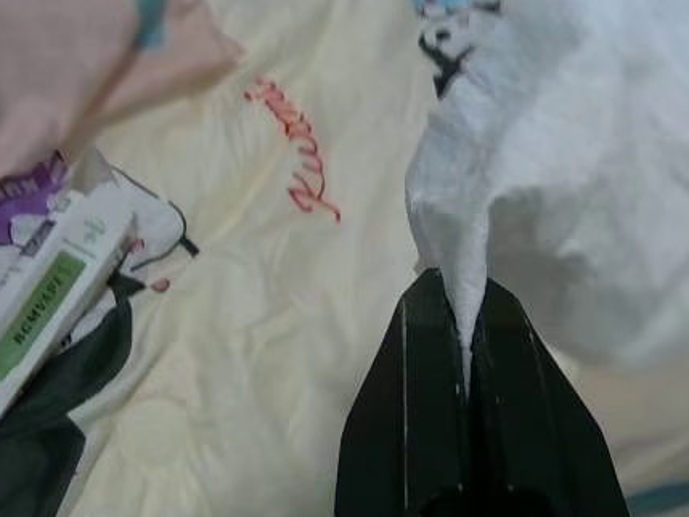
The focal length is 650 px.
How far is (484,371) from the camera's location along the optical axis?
0.078 m

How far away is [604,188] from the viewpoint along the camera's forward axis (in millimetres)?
108

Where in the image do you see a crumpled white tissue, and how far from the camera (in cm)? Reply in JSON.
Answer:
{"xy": [649, 134], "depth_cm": 11.2}

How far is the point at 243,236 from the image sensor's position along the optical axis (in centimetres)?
44.1

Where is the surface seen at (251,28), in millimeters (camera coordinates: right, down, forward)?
(-78, -192, 537)

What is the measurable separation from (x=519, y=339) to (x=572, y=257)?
3.6 cm

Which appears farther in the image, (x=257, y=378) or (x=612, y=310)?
(x=257, y=378)

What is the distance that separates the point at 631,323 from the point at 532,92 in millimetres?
47

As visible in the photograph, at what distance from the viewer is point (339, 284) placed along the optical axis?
0.436 metres

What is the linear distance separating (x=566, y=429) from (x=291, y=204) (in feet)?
1.297

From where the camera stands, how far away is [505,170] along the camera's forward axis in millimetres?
100

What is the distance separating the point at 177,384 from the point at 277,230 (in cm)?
11.9

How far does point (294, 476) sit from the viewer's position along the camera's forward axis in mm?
393

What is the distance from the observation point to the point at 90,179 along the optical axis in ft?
1.369

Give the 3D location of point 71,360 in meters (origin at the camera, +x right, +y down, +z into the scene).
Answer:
(-0.152, 0.057, 0.380)

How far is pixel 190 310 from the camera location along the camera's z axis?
409 millimetres

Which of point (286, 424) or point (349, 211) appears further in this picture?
point (349, 211)

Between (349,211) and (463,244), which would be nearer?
(463,244)
